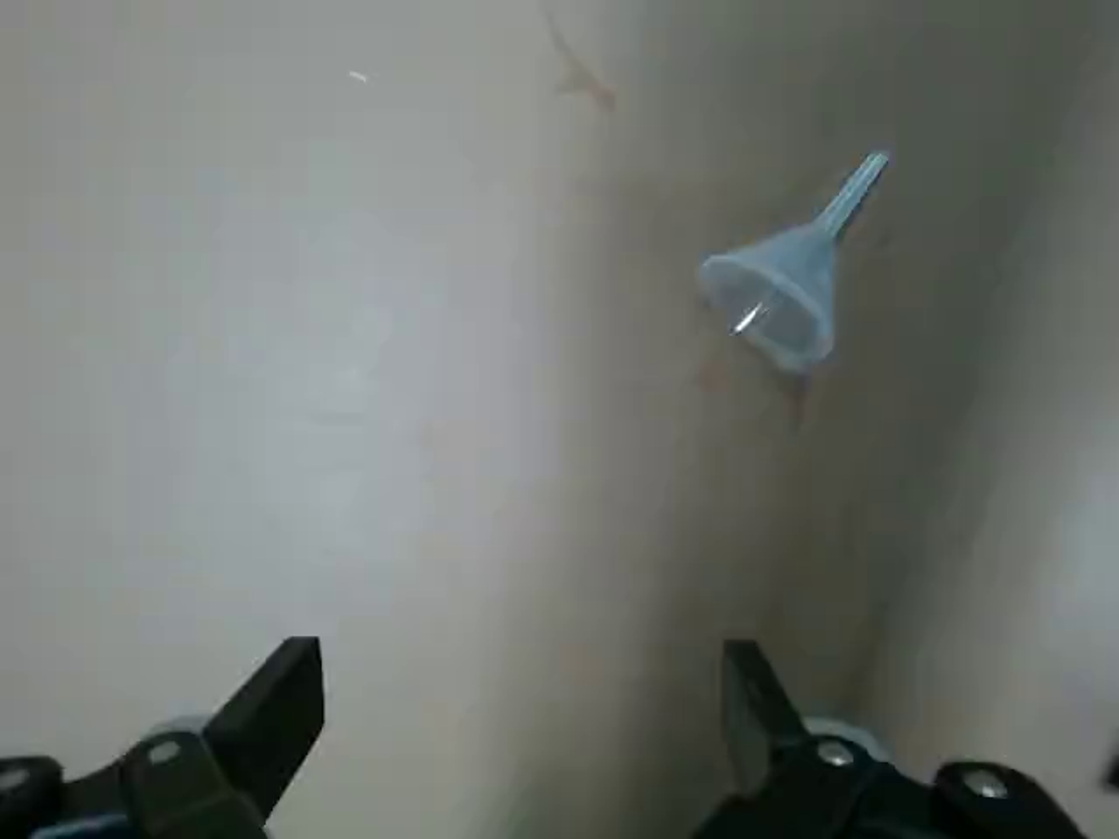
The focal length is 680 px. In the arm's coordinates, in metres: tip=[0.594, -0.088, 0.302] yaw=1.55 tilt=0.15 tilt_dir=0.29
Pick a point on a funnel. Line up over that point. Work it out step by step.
Funnel: at (763, 289)
Going straight down, the gripper lands at: (535, 382)
Error right in the image ≈ 0.146 m
Error up in the image ≈ 0.059 m
Image right, in the arm's axes = (cos(yaw), sin(yaw)) = (cos(1.55), sin(1.55)) = (0.021, 1.000)
Image up, in the arm's axes = (-sin(yaw), cos(yaw)) = (-1.000, 0.021)
Move = error right · image right + error up · image up = 0.146 · (0.021, 1.000) + 0.059 · (-1.000, 0.021) = (-0.056, 0.147) m
Target = tip + move = (0.594, -0.088) + (-0.056, 0.147) = (0.538, 0.059) m
Length of the move = √((-0.056)² + 0.147²) = 0.157 m
Lined up to begin with (within 0.02 m)? 0.157 ≥ 0.02, so no
